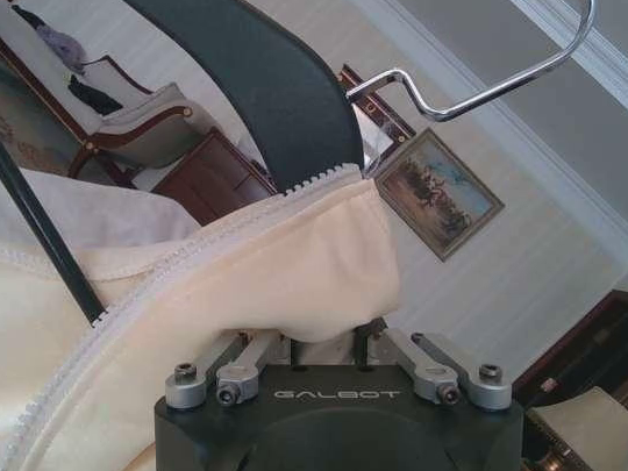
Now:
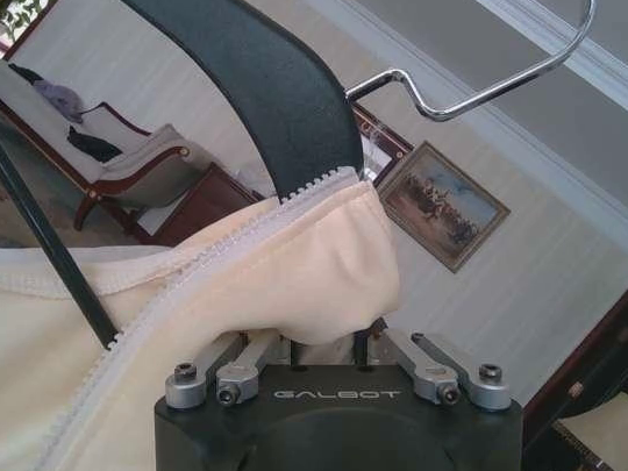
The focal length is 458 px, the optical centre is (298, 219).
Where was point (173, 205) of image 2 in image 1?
[170, 167]
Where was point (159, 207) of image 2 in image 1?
[156, 168]
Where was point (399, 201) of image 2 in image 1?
[396, 185]
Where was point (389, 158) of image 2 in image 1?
[390, 141]
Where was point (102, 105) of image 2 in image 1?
[105, 58]
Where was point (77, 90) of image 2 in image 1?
[80, 40]
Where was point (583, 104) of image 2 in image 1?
[589, 103]
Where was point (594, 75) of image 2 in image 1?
[605, 74]
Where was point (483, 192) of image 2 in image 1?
[480, 184]
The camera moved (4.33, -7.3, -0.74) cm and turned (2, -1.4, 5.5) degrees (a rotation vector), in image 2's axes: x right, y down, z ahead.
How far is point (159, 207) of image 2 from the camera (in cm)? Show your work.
Match in image 1: (156, 168)
Lens distortion: small
With the camera's turn undone = (156, 168) rotated by (-2, 1.4, -5.5) degrees = (165, 198)
Parallax in y = 198 - 207 = -9 px, too small to triangulate
Depth by eye ≈ 361.1 cm
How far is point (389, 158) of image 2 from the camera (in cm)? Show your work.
Match in image 1: (390, 141)
Lens distortion: small
With the camera's turn undone = (390, 141) rotated by (-2, 1.4, -5.5) degrees = (394, 148)
Parallax in y = 148 - 158 = -10 px
Pixels from centre = 148 - 219 = -71 px
Depth = (focal length · move down - pixels from centre · move ahead) / parallax = (458 · (-7.3) - (-71) · (-0.74)) / (-10) = (-3343.4 - 52.54) / (-10) = -3395.94 / (-10) = 339.6 cm
